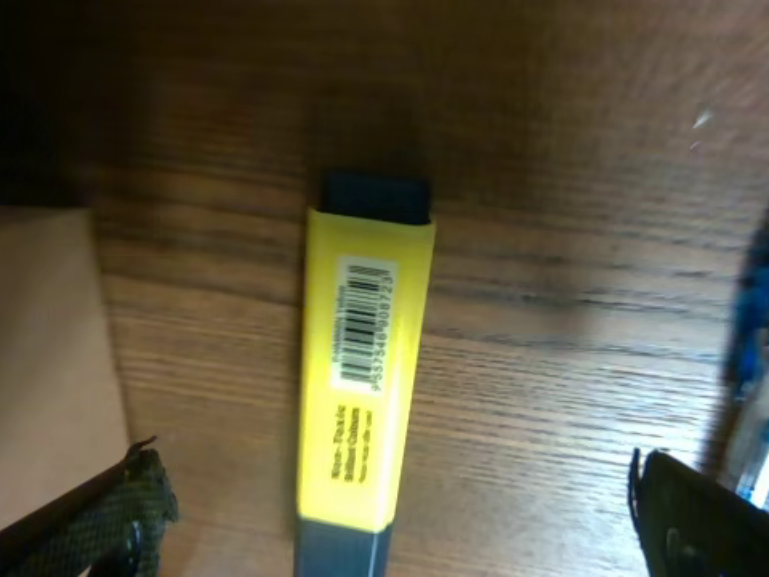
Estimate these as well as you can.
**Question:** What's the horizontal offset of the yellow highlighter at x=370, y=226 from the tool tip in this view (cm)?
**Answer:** left: 0.6

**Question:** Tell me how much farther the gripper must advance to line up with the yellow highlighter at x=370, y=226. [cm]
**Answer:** 2.6

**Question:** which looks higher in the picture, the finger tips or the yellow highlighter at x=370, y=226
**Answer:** the yellow highlighter at x=370, y=226

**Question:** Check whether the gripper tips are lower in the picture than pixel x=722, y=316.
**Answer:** yes

